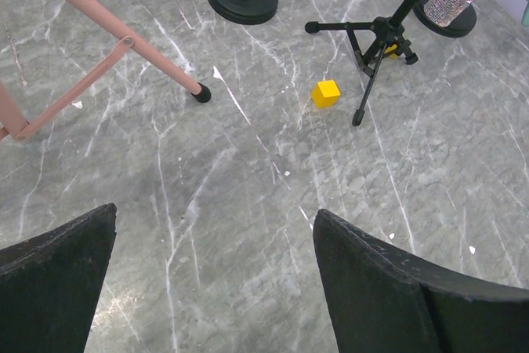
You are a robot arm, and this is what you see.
Camera-to-tripod stand seen at [386, 27] range (metres)? Format: JSON

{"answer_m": 0.420}

Sideways adjustment for the tripod stand seen at [386, 27] (metres)? Format: JSON Count right as positive.

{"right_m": 0.201}

Hey, is the round-base stand seen at [244, 2] within 0.3 m of your fingertips right now? Format: JSON

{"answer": false}

